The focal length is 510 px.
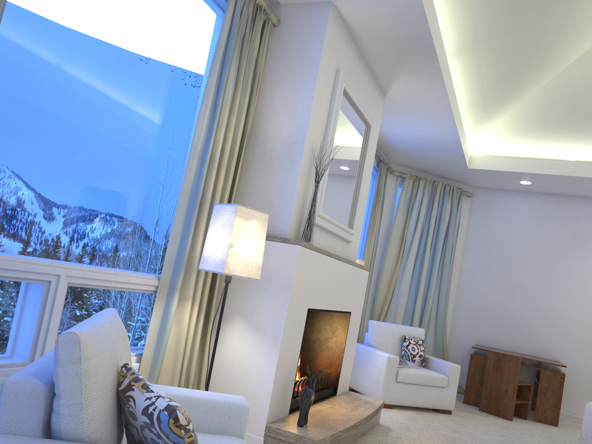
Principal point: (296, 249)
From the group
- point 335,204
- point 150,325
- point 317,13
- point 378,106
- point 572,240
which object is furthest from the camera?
point 572,240

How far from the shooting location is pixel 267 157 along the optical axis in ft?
9.50

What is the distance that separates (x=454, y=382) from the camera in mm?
4650

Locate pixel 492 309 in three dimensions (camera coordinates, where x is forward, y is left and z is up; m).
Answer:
(6.10, -2.35, -0.71)

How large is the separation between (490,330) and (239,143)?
4.51m

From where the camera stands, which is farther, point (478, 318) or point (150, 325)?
point (478, 318)

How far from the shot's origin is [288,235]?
9.15 ft

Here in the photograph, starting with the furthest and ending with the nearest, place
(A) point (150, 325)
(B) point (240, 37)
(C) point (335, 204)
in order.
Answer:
(C) point (335, 204), (B) point (240, 37), (A) point (150, 325)

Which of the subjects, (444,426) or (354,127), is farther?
(444,426)

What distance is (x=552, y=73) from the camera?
4.66 m

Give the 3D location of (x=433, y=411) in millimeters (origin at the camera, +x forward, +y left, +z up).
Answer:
(4637, -1249, -1471)

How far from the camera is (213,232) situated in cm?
236

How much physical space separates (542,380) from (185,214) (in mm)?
4258

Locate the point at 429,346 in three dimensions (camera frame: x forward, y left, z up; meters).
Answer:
(6.04, -1.57, -1.14)

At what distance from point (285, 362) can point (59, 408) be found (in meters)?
1.68

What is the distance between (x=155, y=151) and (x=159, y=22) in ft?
1.88

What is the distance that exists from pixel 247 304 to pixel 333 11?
1726 millimetres

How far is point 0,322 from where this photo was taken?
1739 mm

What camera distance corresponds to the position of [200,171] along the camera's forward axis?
2520 mm

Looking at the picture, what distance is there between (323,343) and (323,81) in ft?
6.09

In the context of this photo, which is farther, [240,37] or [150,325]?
[240,37]

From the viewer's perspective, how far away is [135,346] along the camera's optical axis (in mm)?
2386

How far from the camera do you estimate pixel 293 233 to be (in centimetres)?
285
